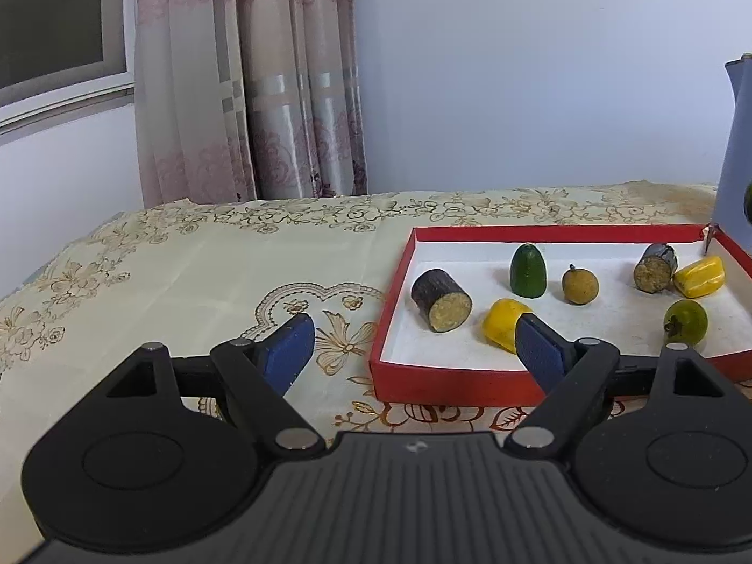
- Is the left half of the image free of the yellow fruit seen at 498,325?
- yes
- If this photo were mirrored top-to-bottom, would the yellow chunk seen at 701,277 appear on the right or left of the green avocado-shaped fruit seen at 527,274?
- right
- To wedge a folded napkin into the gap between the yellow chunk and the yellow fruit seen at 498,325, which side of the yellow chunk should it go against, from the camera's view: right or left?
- left
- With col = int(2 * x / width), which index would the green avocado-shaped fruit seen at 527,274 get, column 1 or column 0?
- column 1
